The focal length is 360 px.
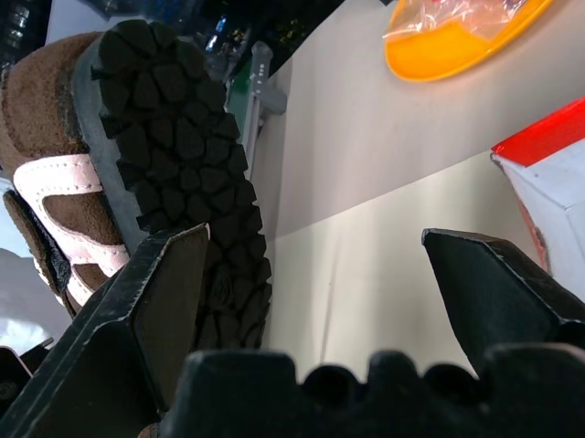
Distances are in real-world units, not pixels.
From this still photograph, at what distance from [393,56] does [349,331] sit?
264mm

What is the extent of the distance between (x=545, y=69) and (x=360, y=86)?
20.4 cm

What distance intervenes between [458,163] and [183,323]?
259 millimetres

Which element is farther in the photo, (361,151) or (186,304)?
(361,151)

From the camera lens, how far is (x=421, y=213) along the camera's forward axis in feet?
0.956

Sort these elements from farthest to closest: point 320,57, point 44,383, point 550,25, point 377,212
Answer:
point 320,57
point 377,212
point 550,25
point 44,383

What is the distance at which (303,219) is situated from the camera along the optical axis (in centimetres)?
43.4

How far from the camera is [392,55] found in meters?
0.349

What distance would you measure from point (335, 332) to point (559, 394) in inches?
11.68

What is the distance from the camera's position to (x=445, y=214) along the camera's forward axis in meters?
0.272

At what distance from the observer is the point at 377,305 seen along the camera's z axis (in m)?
0.301

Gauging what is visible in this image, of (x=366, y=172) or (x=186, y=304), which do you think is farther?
(x=366, y=172)

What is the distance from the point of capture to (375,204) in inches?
13.36

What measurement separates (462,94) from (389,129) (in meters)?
0.076

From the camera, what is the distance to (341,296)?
0.340m

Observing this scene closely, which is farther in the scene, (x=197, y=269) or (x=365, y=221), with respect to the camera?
(x=365, y=221)

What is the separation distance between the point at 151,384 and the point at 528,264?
7.4 centimetres

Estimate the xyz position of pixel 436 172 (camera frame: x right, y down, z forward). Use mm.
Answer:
(121, -38, 292)

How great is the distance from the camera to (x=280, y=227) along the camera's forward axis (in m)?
0.470

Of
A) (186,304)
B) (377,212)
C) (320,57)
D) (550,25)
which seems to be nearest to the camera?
(186,304)

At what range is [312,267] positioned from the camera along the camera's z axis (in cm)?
39.0

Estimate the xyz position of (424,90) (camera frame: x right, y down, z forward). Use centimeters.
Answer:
(12.4, -11.7, 32.7)

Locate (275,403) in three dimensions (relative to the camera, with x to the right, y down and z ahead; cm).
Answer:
(-0.2, 2.3, 4.5)
